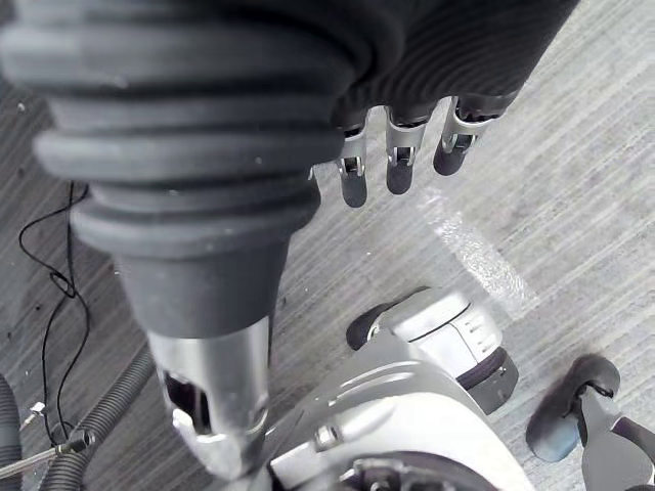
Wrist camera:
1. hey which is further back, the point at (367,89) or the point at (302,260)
the point at (302,260)
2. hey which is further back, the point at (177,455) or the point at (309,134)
the point at (177,455)
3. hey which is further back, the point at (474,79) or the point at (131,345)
the point at (131,345)
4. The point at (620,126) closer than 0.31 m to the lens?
no
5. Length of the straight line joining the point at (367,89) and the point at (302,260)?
0.575 m
